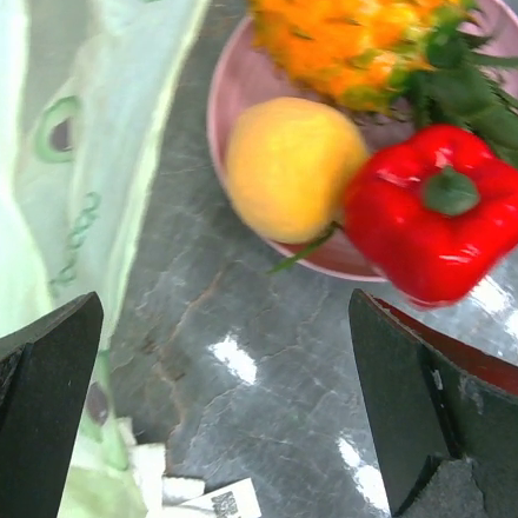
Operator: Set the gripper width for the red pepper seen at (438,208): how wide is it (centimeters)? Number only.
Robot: 6.6
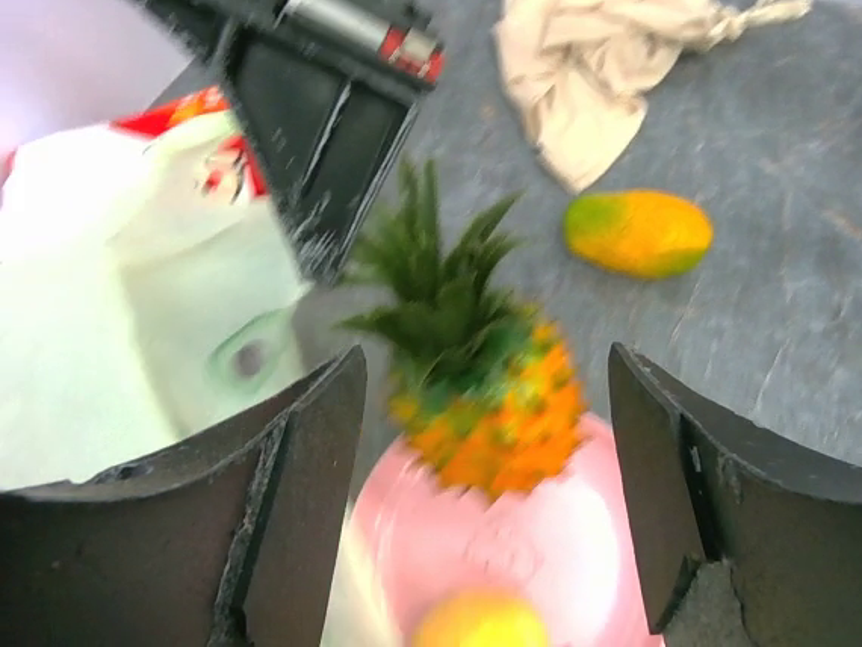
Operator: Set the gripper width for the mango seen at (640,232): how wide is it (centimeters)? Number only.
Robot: 6.5
